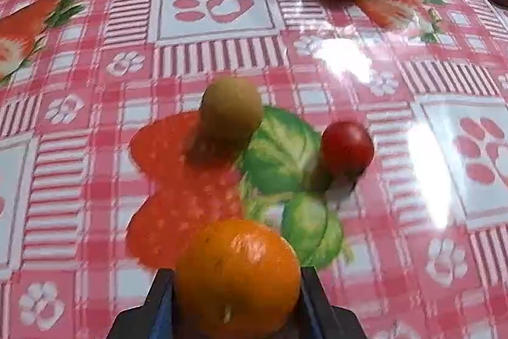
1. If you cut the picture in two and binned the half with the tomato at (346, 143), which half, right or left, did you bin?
Right
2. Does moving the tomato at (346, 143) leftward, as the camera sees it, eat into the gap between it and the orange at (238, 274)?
Yes
